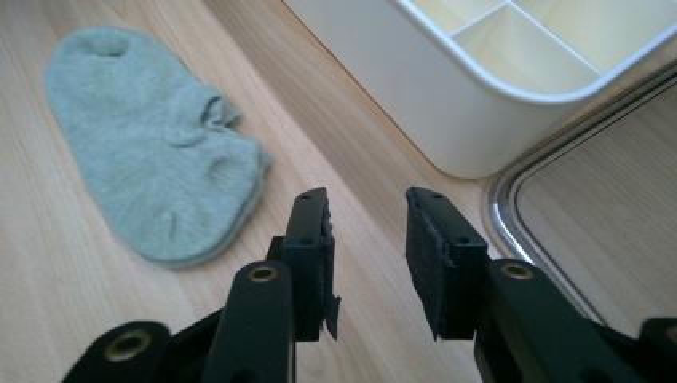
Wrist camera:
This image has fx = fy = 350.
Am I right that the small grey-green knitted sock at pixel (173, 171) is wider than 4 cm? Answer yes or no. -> yes
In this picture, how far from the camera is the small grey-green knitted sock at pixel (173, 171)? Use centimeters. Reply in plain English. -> In this image, the depth of the small grey-green knitted sock at pixel (173, 171) is roughly 17.7 cm.
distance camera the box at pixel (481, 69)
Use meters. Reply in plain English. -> In this image, the depth of the box at pixel (481, 69) is roughly 0.111 m.
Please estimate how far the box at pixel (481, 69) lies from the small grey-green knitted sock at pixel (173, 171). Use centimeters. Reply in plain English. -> The actual distance between the box at pixel (481, 69) and the small grey-green knitted sock at pixel (173, 171) is close to 14.9 cm.
